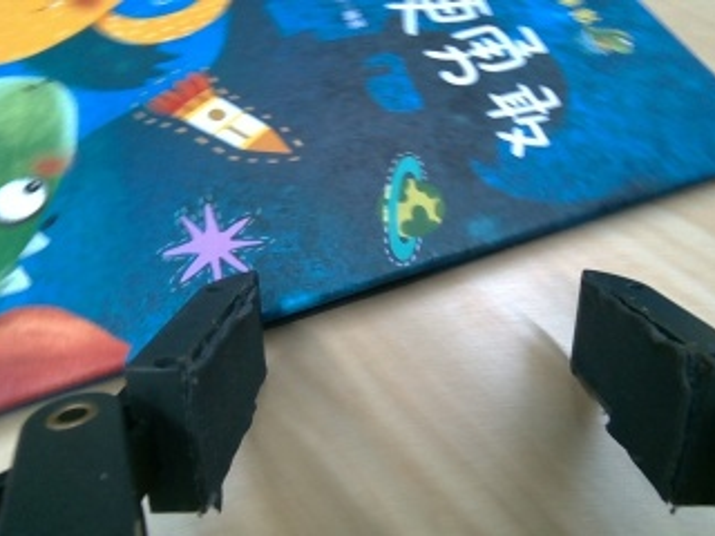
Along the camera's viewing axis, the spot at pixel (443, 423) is 9.9 cm out.
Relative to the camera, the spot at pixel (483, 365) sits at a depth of 10.4 cm.
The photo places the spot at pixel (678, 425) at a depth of 6.2 cm.
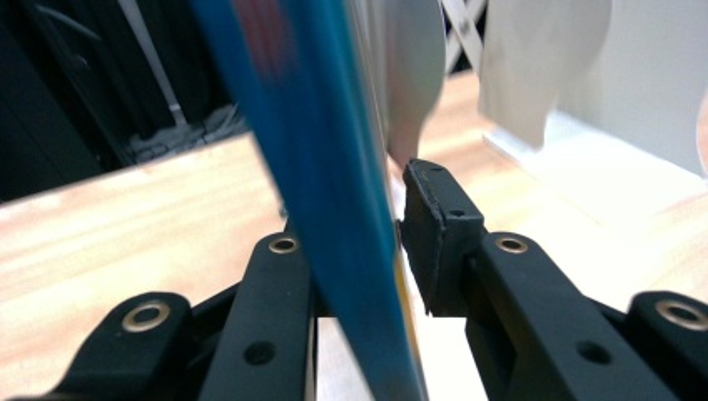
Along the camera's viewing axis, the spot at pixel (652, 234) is 22.0 cm out.
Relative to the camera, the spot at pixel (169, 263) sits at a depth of 24.9 cm.
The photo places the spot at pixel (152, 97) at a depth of 190.2 cm.
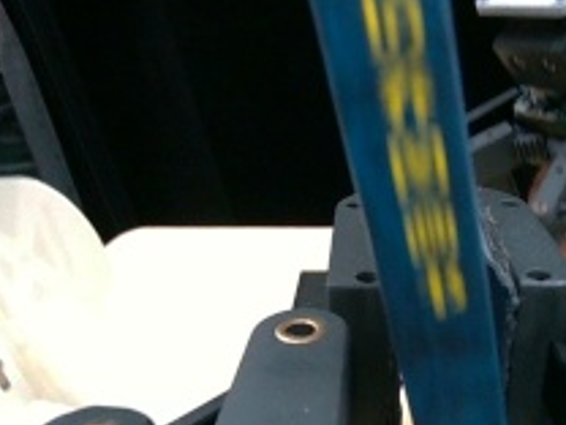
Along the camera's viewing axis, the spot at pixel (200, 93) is 148.7 cm out.
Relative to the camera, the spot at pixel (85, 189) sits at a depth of 161.4 cm.
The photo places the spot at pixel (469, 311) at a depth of 6.1 cm.
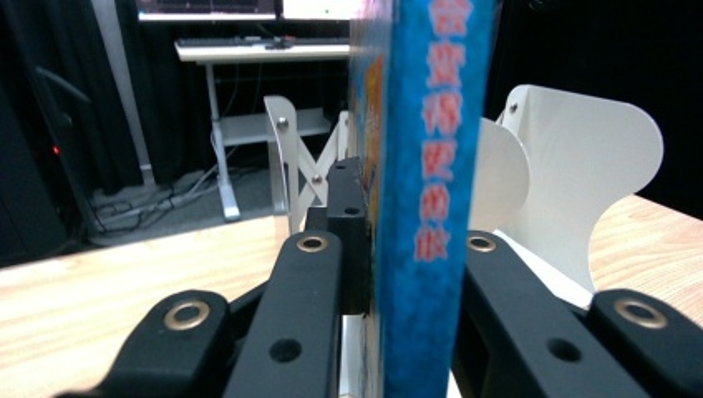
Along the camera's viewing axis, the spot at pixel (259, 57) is 155.1 cm out.
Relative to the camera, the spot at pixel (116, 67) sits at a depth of 174.2 cm.
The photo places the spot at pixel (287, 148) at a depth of 30.5 cm.
